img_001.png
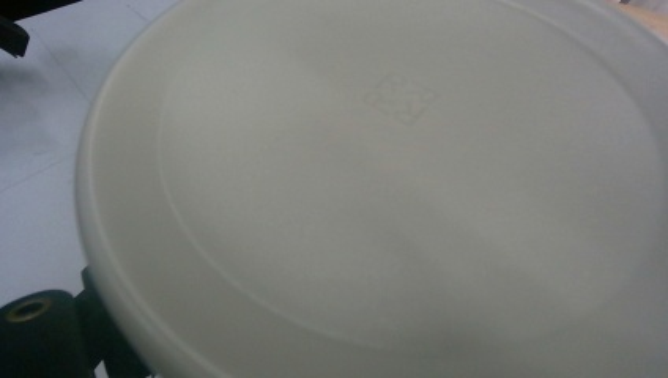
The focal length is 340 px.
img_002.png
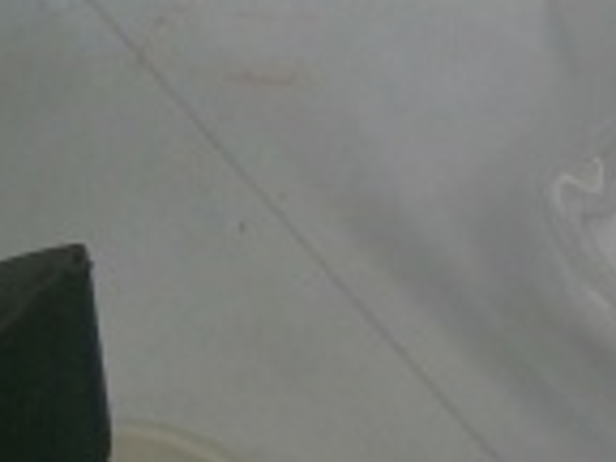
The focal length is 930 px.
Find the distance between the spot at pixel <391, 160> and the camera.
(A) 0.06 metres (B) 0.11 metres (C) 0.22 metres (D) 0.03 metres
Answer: C
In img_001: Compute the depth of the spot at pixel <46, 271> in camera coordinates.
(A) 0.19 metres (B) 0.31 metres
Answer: A
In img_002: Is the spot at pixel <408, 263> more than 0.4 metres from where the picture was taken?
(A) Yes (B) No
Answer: B
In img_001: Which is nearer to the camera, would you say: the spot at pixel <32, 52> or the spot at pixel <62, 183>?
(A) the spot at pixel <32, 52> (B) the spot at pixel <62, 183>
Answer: B
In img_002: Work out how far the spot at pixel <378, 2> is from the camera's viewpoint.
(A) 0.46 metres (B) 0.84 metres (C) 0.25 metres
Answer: C
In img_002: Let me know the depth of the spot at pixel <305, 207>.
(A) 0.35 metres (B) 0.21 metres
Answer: B
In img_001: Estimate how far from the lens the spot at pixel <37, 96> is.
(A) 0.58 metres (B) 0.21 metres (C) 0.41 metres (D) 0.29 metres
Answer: D
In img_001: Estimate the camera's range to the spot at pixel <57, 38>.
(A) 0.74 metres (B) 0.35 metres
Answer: B
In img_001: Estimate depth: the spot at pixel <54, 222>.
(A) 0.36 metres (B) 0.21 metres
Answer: B
